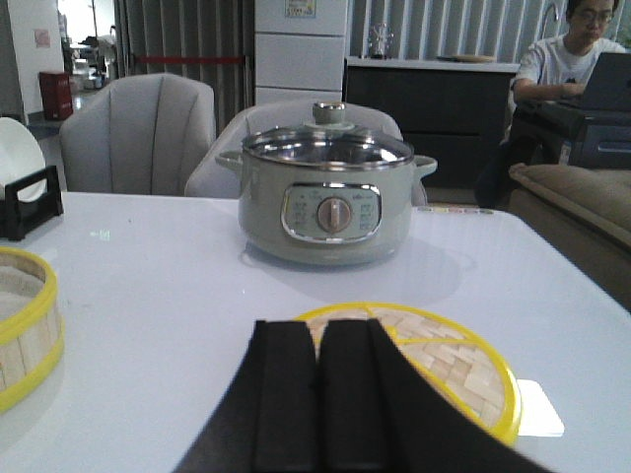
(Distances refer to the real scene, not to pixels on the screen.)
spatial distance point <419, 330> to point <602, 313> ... 263 millimeters
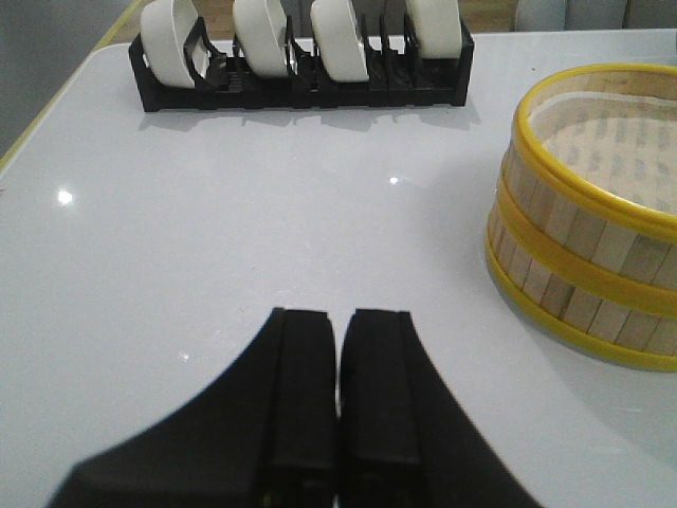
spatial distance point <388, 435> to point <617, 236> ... 285 millimeters
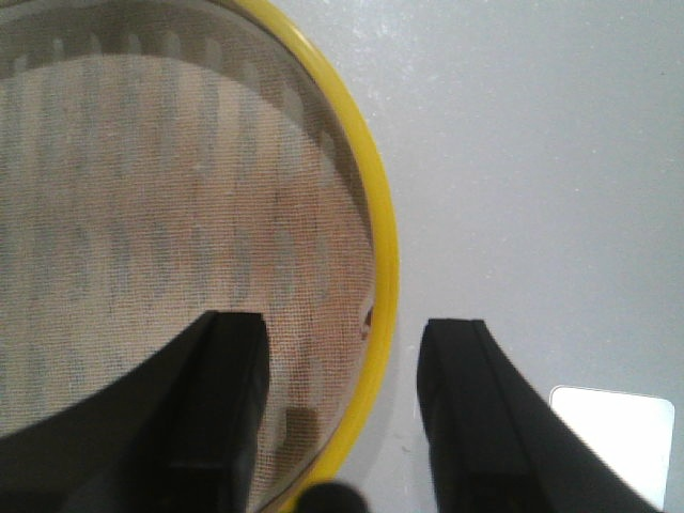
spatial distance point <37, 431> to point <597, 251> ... 213 millimeters
